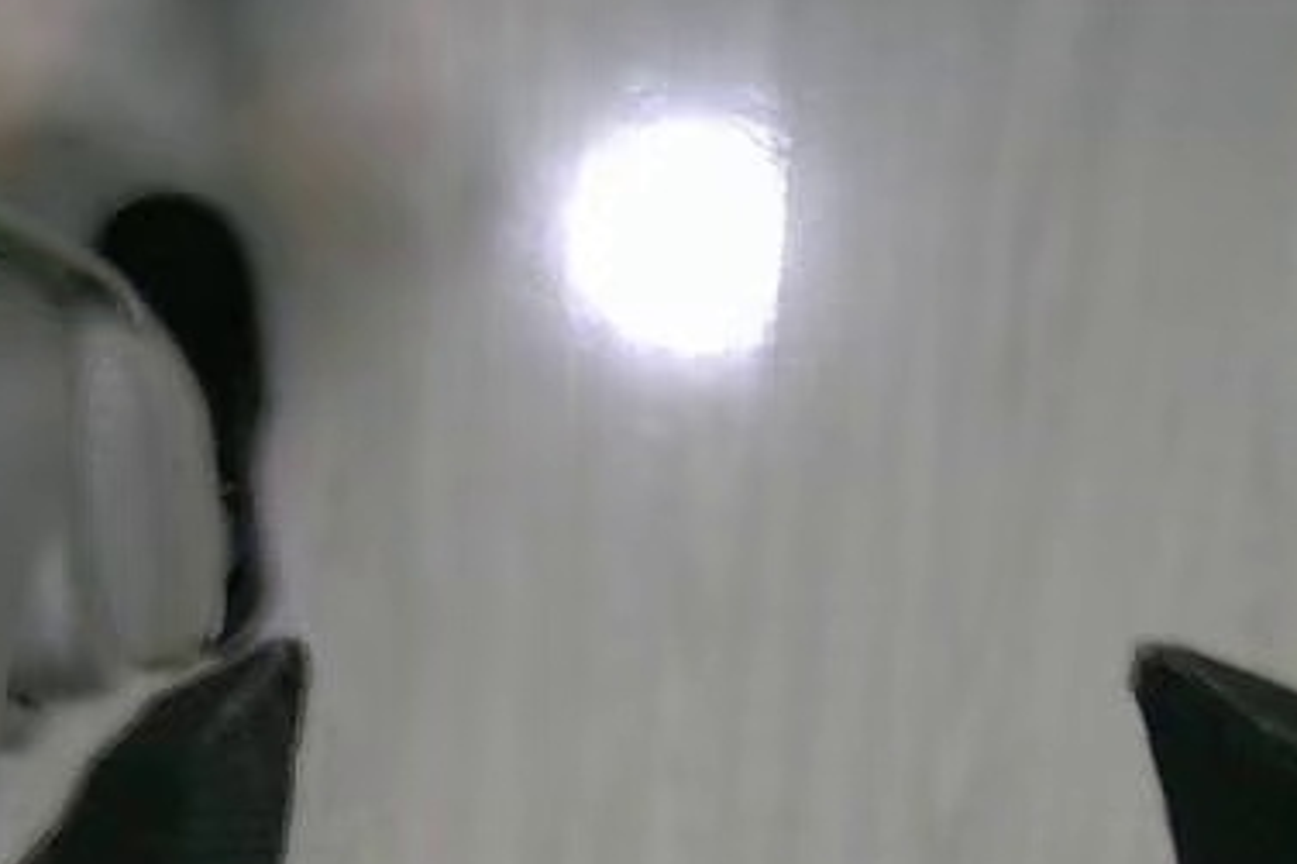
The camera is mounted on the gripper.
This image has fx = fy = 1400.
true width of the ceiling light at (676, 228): 9.4cm
